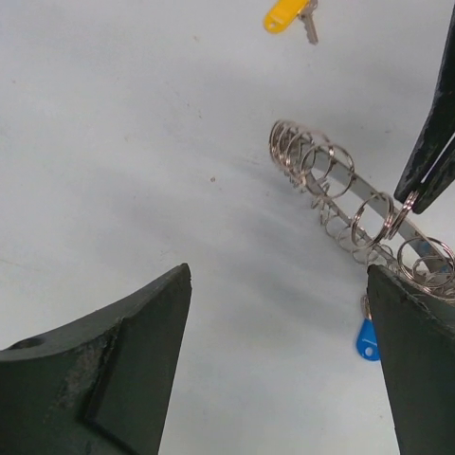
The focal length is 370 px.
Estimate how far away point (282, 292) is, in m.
0.278
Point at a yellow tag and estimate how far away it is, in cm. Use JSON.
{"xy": [288, 14], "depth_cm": 31.9}
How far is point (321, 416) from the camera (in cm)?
25.9
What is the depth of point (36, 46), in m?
0.345
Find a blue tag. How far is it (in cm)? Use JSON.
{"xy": [368, 350], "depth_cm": 26.3}
